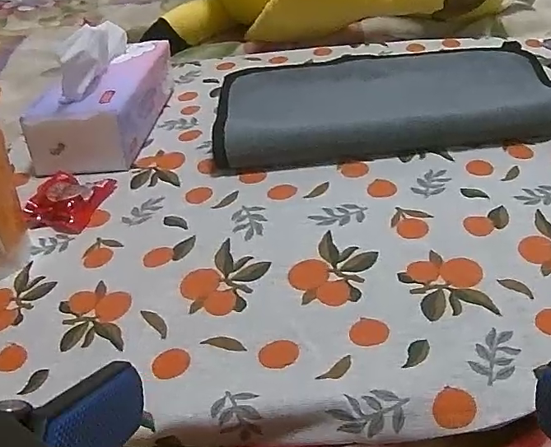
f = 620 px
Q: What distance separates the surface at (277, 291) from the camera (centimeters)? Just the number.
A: 35.0
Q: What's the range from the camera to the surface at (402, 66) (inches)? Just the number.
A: 22.5
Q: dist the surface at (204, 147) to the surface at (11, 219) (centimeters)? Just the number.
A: 17.3
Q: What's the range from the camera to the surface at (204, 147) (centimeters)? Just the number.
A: 49.6
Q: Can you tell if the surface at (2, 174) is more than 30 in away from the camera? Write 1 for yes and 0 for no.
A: 0
